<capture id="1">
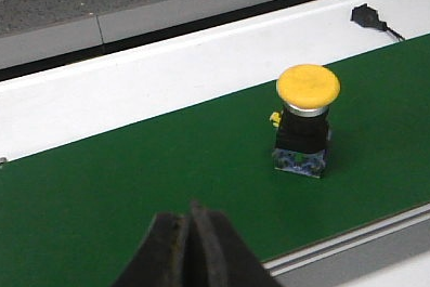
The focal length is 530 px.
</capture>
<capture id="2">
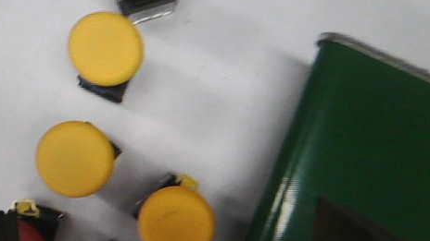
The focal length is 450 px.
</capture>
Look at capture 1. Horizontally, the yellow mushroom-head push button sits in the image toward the right.
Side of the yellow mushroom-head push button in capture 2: left.
